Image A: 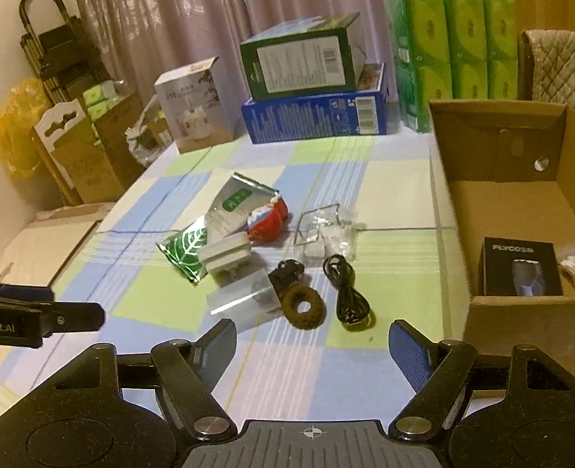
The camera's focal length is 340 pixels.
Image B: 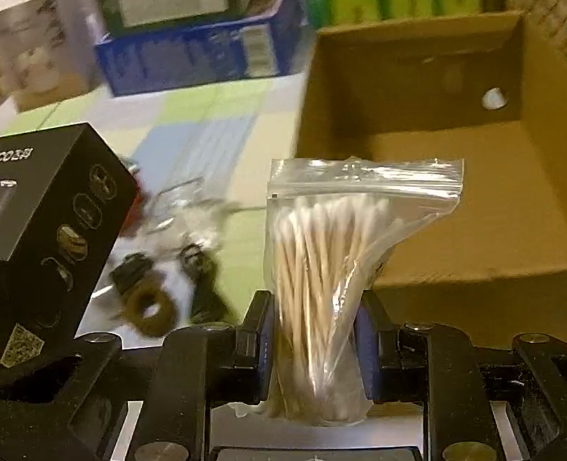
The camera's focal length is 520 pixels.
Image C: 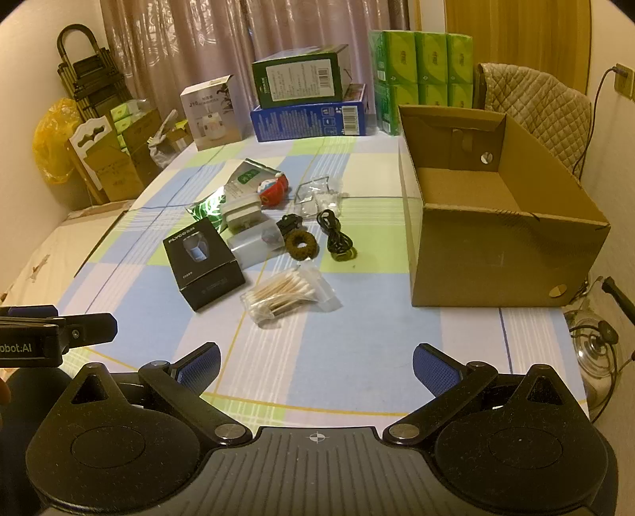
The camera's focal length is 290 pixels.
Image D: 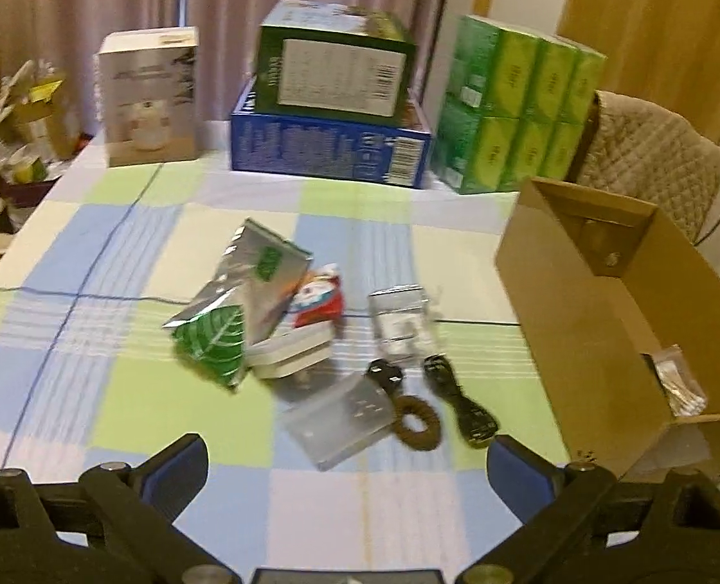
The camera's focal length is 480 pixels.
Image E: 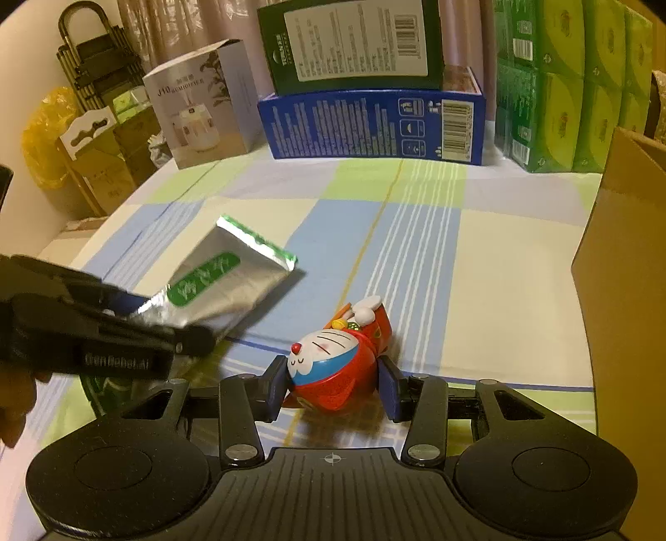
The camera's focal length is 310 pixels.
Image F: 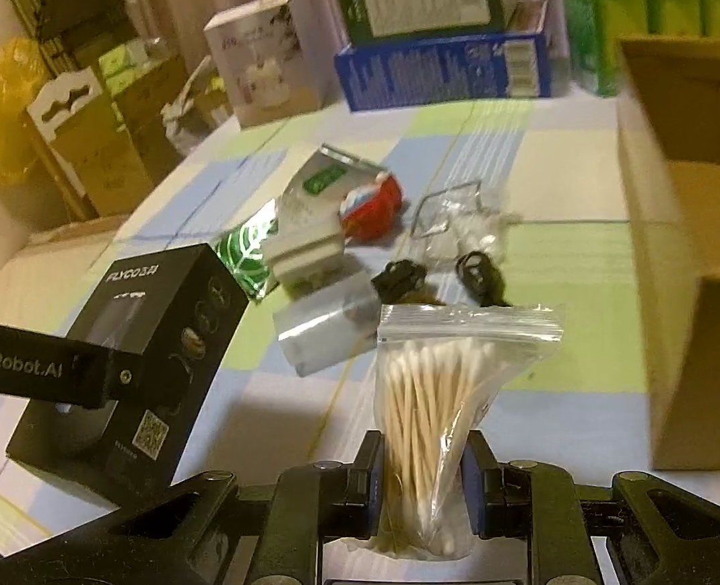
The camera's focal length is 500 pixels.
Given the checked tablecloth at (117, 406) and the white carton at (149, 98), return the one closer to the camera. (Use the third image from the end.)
the checked tablecloth
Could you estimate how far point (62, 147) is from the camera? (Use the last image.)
125.4 centimeters
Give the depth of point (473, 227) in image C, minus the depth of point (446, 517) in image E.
19.1 centimeters
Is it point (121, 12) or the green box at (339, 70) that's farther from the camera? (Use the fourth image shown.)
point (121, 12)
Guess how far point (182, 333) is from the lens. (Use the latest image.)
21.9 centimeters
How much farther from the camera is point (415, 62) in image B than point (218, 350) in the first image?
39.0 centimeters
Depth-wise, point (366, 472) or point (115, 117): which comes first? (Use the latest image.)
point (366, 472)
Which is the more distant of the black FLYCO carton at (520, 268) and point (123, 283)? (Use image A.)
point (123, 283)
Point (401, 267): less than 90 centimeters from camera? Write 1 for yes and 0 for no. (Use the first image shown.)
1
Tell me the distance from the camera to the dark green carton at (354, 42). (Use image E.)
25.9 centimeters
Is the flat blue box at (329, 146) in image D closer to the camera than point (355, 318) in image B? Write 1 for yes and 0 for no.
0
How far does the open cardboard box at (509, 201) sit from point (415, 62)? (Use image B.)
16.9 centimeters
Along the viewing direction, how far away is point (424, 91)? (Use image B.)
52.1 centimeters
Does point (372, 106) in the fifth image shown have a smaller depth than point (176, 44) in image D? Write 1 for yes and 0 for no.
1
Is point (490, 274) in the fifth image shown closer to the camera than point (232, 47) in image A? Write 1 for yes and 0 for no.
1
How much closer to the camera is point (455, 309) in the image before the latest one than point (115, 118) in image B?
50.9 centimeters
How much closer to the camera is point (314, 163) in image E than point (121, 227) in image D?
15.3 centimeters
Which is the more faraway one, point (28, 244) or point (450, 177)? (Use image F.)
point (28, 244)
